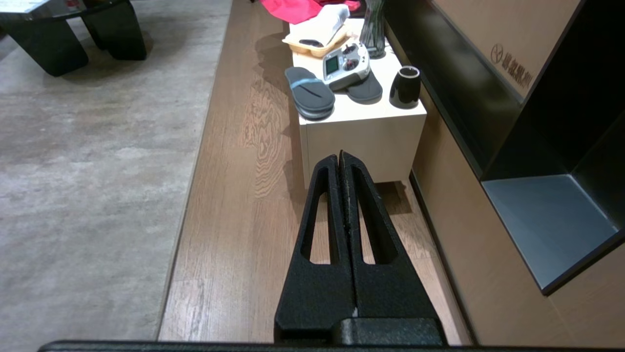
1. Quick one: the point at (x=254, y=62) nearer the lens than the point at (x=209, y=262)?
no
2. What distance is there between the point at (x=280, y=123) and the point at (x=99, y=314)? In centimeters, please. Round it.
That's roughly 105 cm.
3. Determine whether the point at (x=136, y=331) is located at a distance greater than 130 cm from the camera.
no
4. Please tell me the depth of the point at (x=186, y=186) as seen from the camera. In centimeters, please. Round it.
131 cm.
